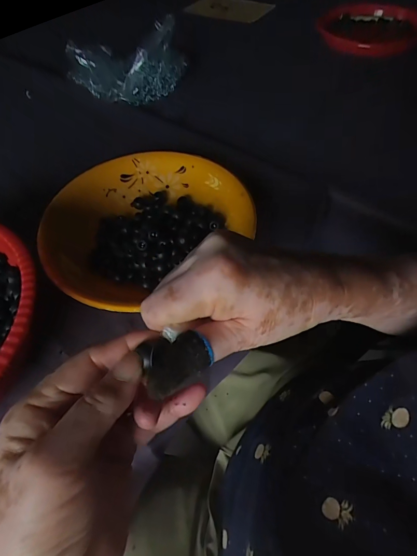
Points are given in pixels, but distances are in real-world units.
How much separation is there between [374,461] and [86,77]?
652 millimetres

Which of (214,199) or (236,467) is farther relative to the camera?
(214,199)

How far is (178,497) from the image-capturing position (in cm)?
36.6

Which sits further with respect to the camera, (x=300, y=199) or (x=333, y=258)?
(x=300, y=199)

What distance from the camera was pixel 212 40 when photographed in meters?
0.910

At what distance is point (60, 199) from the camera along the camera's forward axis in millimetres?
400

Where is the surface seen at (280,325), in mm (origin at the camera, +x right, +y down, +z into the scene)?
(40, 26, 183)

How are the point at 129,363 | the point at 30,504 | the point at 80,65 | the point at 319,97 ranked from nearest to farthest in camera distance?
the point at 30,504 < the point at 129,363 < the point at 80,65 < the point at 319,97

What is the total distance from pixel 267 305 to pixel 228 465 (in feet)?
0.897

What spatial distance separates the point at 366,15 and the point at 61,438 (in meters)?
0.960

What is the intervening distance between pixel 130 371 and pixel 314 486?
175 millimetres

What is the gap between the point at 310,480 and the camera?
0.249m

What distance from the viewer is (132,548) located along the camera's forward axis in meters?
0.330

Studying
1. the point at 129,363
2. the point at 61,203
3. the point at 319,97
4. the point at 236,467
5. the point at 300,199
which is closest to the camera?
the point at 129,363

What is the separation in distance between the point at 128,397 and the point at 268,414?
9.89 inches

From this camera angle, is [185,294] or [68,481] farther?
[185,294]

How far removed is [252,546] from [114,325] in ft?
0.735

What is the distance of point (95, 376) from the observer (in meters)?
0.171

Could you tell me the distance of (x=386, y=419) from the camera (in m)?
0.231

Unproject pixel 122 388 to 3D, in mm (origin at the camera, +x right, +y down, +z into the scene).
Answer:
(-41, 52, 157)

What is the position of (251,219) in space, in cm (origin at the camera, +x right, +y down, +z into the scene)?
(4.8, -6.7, 37.7)

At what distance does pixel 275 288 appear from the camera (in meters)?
0.177

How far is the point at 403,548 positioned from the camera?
0.554ft
